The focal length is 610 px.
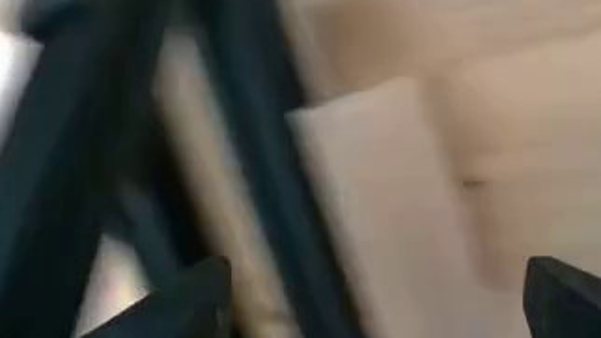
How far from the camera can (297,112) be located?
0.177 m

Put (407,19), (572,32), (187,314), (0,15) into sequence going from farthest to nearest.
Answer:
(0,15)
(407,19)
(572,32)
(187,314)

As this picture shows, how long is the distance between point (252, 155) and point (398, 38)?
0.055 meters

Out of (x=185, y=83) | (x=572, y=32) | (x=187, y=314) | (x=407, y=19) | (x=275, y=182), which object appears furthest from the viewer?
(x=185, y=83)

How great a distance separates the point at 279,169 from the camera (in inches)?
6.96

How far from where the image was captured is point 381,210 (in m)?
0.176

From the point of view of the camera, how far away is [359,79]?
0.546ft

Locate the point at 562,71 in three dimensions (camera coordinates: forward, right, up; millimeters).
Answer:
(136, 60, 22)

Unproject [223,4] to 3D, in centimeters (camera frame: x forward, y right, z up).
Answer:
(16.7, -2.1, 4.5)

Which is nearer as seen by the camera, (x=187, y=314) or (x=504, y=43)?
(x=187, y=314)

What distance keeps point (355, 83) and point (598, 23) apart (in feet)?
0.207

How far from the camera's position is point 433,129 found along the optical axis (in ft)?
0.521

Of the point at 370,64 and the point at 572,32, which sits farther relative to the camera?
the point at 370,64

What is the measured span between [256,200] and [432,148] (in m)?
0.055

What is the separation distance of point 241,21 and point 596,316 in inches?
4.75

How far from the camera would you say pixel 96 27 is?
5.18 inches

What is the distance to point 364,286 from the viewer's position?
18.5cm

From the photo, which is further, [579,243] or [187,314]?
[579,243]

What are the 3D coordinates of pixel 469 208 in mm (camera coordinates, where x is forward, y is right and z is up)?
(160, 45, -10)

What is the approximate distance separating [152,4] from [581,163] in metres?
0.108

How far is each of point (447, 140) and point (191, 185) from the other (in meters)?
0.095

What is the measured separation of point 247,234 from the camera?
0.207 meters

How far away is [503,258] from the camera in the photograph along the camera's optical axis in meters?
0.160
